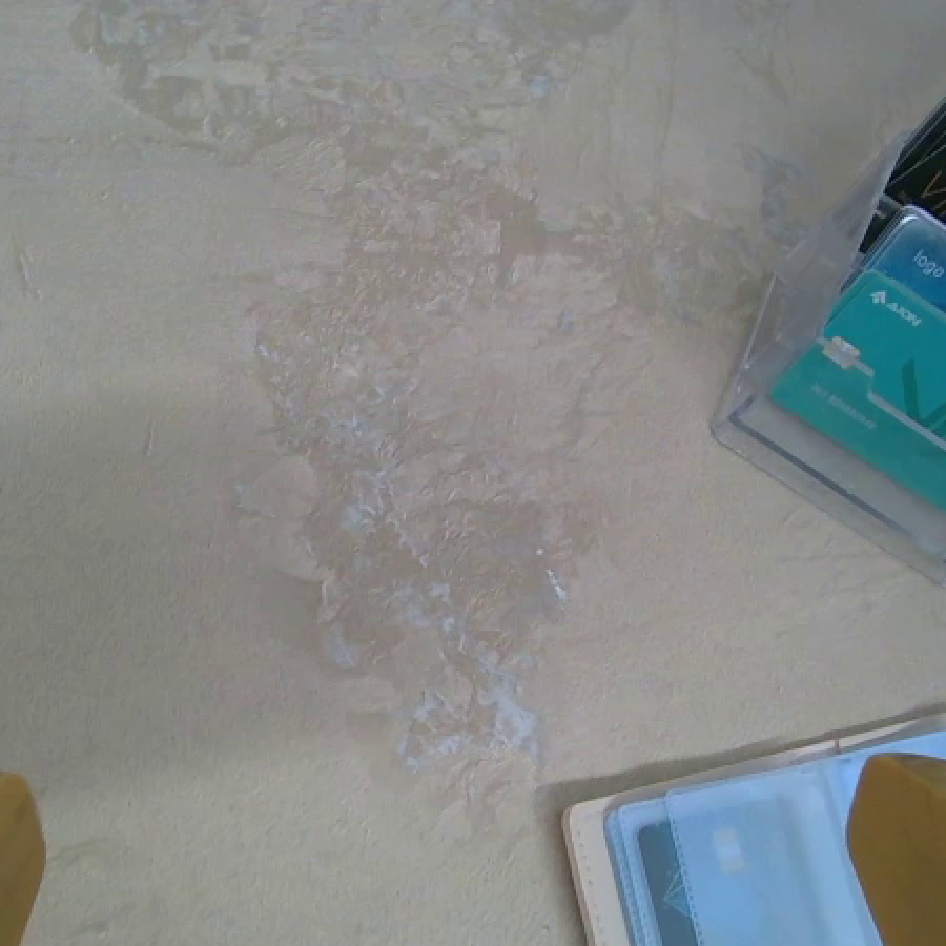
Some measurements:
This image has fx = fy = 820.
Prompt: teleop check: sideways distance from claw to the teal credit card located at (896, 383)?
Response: Right by 0.163 m.

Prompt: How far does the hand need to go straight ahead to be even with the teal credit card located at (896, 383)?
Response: 0.208 m.

